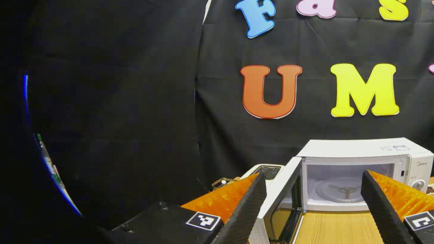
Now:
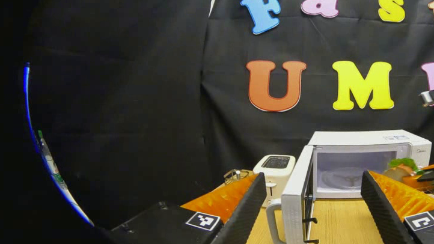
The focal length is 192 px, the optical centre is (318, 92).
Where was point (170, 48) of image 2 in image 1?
[163, 54]
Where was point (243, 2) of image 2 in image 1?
[238, 5]
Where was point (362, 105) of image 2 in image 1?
[363, 111]
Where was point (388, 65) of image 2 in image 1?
[392, 67]
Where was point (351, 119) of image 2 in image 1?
[352, 127]
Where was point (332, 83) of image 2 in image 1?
[330, 88]
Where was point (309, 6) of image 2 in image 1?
[305, 7]
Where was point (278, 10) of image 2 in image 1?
[272, 12]
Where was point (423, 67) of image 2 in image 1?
[431, 68]
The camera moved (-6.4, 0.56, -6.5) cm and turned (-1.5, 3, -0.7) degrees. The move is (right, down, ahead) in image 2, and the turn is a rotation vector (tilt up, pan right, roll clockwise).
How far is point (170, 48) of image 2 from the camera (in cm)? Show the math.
Match in image 1: (163, 54)
Lens distortion: too large to triangulate
Depth ≈ 71.5 cm
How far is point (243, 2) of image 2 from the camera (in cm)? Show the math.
Match in image 1: (238, 5)
Lens distortion: too large to triangulate
Depth ≈ 104.2 cm
